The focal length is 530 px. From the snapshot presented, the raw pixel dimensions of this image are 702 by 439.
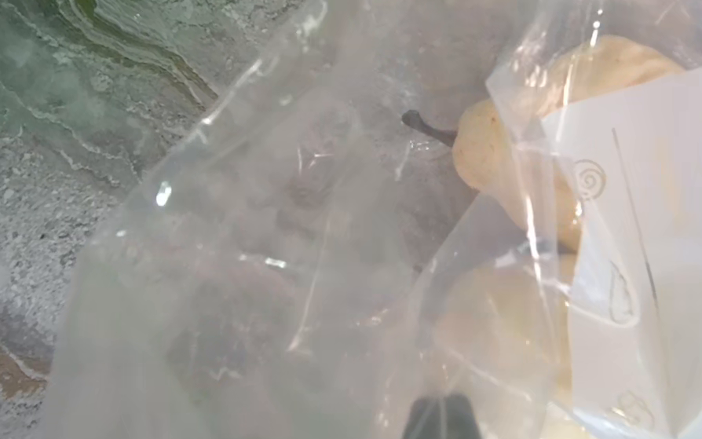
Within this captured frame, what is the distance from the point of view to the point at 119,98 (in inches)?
8.03

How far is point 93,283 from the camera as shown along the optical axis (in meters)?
0.215

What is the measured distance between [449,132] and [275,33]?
7.4 centimetres

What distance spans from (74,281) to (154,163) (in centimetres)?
4.8

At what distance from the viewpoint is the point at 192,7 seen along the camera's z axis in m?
0.197

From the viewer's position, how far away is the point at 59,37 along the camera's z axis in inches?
7.93

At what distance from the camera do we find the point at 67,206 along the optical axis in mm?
211

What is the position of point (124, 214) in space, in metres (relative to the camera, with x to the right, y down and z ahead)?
(-0.079, -0.004, 0.211)

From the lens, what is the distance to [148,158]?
0.680ft

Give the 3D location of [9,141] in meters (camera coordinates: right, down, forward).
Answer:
(-0.118, -0.028, 0.208)

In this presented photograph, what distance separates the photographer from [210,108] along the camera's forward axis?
203 millimetres

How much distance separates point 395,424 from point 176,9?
0.523 ft

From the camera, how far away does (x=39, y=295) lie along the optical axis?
0.712 ft

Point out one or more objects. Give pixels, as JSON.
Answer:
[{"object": "white label", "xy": [697, 229]}]
